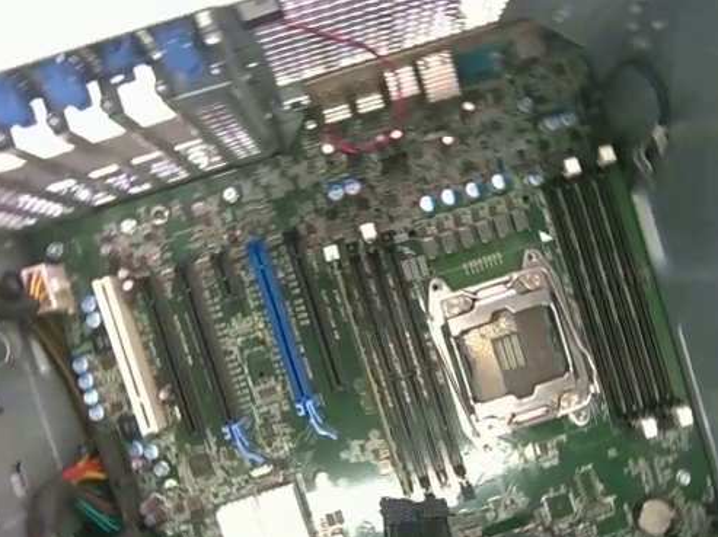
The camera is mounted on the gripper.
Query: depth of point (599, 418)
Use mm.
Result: Around 311 millimeters.
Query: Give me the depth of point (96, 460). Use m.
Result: About 0.292 meters from the camera.
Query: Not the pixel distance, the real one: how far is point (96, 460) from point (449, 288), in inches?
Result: 8.0 inches or so.
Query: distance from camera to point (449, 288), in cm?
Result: It's about 31.4 centimeters away.
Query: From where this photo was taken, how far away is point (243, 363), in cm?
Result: 31.6 centimeters or so.
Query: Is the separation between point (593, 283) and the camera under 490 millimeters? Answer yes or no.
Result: yes
